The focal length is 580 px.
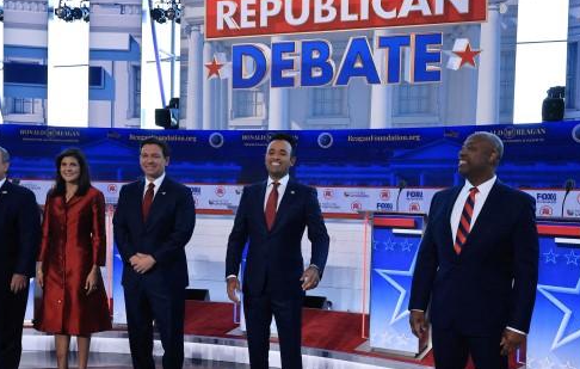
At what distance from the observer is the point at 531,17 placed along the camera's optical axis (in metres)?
8.52

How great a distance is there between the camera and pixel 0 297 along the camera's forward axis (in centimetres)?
343

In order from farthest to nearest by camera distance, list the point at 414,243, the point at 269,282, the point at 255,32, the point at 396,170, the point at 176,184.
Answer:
the point at 255,32, the point at 396,170, the point at 414,243, the point at 176,184, the point at 269,282

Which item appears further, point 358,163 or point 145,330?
point 358,163

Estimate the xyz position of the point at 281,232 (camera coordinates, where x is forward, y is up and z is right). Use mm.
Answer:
(2625, -224, -37)

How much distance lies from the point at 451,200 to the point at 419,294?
1.39ft

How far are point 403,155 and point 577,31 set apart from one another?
2.85 m

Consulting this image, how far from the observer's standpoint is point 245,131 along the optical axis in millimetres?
7511

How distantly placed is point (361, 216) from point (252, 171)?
1.52 meters

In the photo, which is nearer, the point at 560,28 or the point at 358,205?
the point at 358,205

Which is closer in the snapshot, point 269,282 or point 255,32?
point 269,282

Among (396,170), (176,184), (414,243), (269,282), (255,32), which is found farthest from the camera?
(255,32)

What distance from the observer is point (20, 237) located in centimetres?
344

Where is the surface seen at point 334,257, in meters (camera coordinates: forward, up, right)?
(7.24, -0.94, 0.58)

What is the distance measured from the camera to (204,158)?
7561mm

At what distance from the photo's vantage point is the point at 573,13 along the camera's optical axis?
732 centimetres

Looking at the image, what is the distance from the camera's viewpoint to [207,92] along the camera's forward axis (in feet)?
28.7

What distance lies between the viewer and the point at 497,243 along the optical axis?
214cm

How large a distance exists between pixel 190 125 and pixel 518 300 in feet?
24.0

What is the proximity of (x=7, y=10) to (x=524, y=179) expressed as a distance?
822cm

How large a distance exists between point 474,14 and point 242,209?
5.83m

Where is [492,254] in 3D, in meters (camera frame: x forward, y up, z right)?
(2.16, -0.27, 0.78)

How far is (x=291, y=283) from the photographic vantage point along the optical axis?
2616mm
